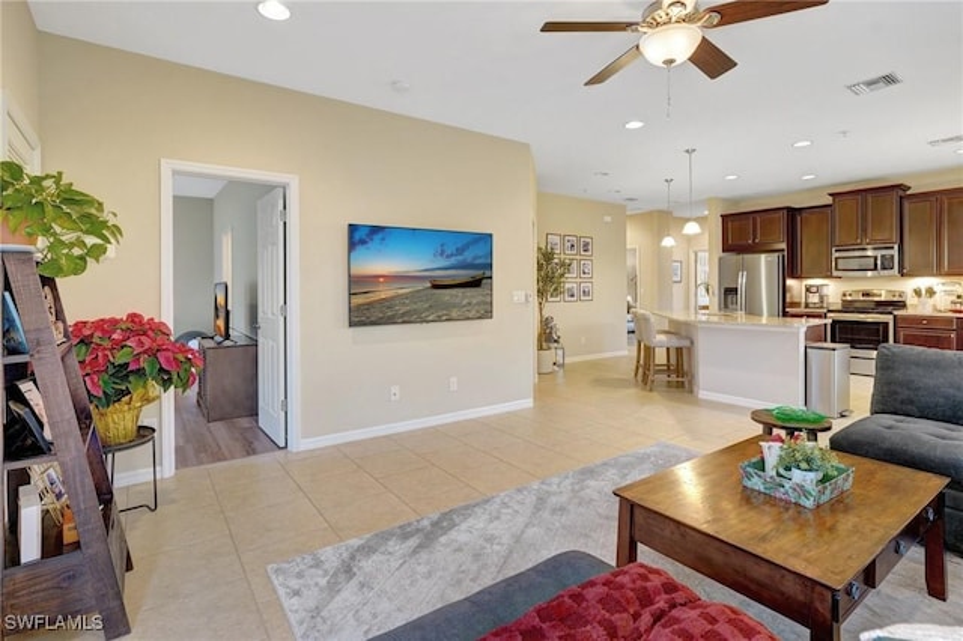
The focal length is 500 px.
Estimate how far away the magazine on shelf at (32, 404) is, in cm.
174.5
